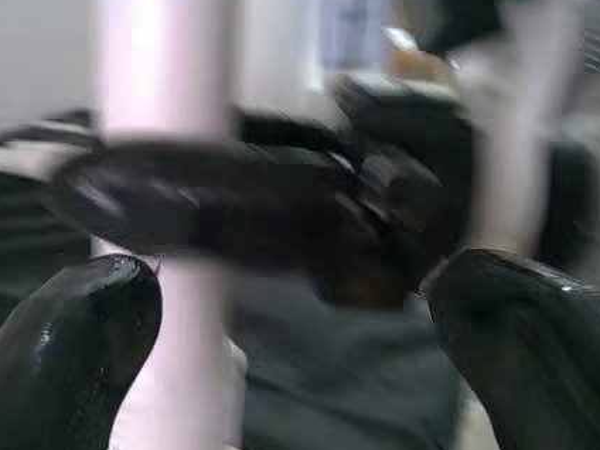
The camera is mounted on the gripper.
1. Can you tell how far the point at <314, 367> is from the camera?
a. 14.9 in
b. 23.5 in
a.
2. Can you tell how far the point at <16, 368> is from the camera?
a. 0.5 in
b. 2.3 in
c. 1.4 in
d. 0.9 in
b.
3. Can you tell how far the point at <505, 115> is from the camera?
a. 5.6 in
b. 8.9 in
a.
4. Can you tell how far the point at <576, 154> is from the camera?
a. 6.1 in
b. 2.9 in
a.
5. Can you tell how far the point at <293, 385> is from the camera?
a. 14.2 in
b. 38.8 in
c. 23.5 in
a.
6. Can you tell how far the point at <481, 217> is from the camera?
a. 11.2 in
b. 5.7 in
b.
